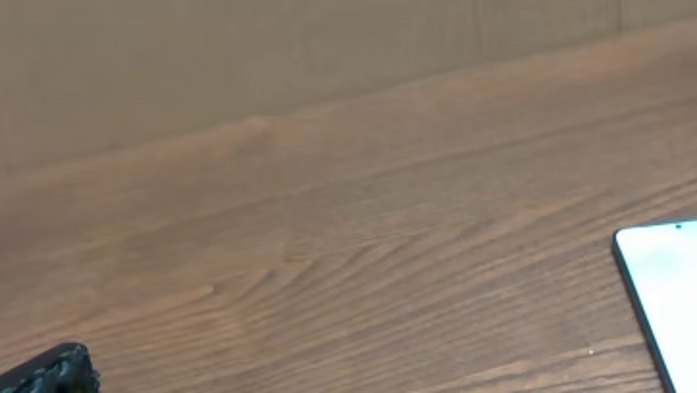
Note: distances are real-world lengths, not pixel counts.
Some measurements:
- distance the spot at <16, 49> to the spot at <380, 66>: 33 centimeters
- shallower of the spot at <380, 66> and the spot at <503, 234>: The spot at <503, 234>
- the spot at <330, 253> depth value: 41 centimeters
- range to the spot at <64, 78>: 59 centimeters
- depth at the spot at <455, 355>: 32 centimeters
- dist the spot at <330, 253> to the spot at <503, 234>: 11 centimeters
